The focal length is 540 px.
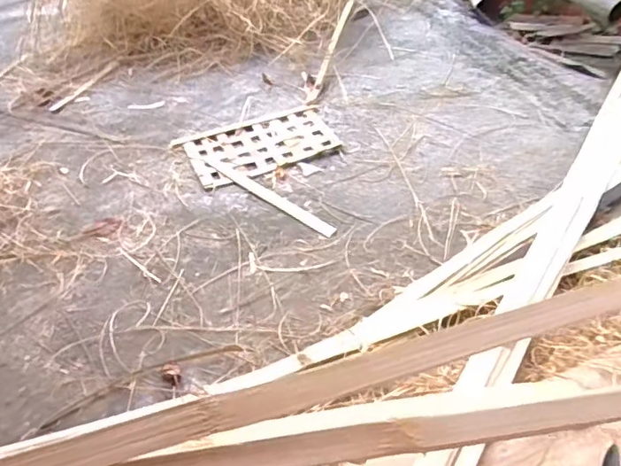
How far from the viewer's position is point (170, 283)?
39.67 inches

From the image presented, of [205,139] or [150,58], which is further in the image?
[150,58]

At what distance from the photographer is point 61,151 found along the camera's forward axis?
4.410 ft

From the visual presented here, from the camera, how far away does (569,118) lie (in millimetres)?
1321

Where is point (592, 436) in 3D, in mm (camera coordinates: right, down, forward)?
(337, 243, 646)

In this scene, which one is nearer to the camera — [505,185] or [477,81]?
[505,185]

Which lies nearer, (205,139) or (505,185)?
(505,185)

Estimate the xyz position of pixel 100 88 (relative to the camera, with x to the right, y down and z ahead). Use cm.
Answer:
(-62.0, -42.6, 159.0)

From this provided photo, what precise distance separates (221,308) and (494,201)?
0.602 metres

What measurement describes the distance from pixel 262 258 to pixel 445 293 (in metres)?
0.354

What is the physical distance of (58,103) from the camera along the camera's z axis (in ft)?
4.975

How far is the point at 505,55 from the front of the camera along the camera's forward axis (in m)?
1.594

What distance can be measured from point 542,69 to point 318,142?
72.8 centimetres

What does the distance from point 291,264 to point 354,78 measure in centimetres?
72.6

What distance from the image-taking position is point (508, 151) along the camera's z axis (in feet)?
4.085

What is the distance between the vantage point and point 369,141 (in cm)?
132.2

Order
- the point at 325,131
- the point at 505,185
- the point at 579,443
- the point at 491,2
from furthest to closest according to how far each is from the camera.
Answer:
the point at 491,2 → the point at 325,131 → the point at 505,185 → the point at 579,443

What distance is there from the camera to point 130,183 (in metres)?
1.234

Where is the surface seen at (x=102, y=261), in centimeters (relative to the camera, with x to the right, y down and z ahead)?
(-40.8, 5.6, 105.7)

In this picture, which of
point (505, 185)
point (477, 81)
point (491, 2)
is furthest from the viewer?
point (491, 2)

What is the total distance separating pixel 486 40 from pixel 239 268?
1.147 meters

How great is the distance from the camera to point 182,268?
40.64 inches

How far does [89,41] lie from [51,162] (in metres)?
0.541
